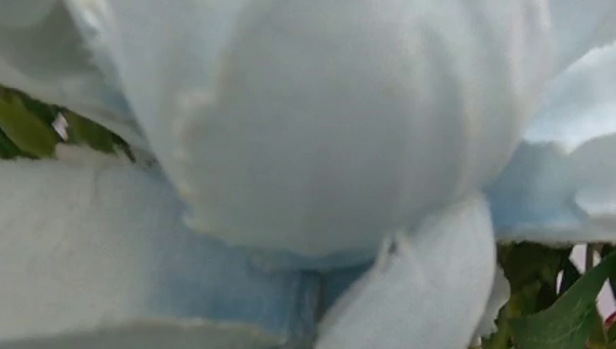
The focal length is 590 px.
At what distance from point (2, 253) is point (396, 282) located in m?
0.044

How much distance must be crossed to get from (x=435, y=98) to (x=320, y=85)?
0.042 ft

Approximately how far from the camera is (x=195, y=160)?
0.222 ft

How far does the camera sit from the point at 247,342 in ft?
0.240

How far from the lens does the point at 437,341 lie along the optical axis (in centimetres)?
6.9

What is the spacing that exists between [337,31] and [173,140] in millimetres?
22

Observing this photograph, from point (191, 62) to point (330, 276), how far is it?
0.032 m

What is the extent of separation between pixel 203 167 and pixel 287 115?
12 millimetres

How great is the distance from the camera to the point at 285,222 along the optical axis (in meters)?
0.072

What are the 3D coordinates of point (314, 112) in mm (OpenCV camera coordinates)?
(1, -7, 65)

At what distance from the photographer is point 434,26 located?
0.206 ft

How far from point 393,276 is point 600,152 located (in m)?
0.031

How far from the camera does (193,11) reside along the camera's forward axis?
0.063 metres

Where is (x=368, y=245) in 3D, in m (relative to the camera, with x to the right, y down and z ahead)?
(0.008, 0.009, 0.074)

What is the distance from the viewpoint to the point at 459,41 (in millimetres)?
64

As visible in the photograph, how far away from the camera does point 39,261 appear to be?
0.219 feet

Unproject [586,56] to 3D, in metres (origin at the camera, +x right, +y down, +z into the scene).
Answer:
(0.036, -0.015, 0.073)

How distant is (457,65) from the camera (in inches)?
2.52
